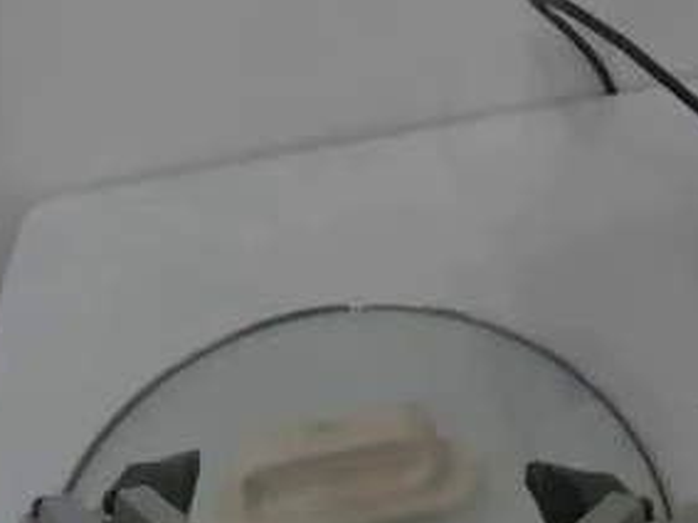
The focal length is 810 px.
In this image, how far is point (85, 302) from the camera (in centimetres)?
49.8

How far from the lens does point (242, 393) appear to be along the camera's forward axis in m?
0.42

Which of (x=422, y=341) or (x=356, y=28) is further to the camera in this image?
(x=356, y=28)

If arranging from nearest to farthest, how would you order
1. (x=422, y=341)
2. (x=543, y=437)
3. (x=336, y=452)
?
(x=336, y=452)
(x=543, y=437)
(x=422, y=341)

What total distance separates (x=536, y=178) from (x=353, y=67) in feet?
0.49

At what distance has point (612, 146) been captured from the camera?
55.5cm

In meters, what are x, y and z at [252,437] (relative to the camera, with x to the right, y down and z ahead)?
(-0.039, 0.070, 0.322)

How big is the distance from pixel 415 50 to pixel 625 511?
0.44 m

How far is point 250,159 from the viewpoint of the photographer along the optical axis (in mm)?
600

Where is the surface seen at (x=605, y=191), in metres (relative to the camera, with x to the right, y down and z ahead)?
(0.162, -0.044, 0.519)

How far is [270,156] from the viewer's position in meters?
0.60

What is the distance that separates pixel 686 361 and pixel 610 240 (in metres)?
0.10

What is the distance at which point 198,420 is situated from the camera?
408 mm

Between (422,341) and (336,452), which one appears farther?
(422,341)

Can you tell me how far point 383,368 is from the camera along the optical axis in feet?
1.38

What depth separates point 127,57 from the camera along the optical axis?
1.788ft

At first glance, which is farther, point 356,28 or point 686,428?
point 356,28

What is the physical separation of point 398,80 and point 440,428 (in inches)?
11.24

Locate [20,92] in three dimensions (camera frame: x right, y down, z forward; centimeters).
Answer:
(-22.5, -11.5, 54.8)

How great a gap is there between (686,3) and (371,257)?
0.30 meters

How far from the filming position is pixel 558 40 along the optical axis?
581 millimetres

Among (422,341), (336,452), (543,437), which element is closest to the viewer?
(336,452)

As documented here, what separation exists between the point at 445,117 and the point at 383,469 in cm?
34.7
